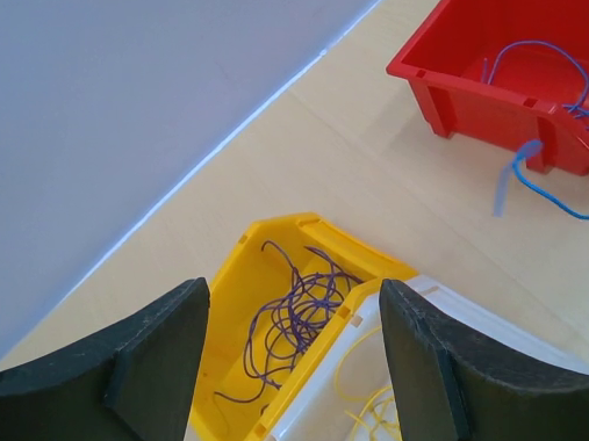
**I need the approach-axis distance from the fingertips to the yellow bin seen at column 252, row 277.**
around 4.9 inches

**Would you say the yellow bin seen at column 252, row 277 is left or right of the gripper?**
left

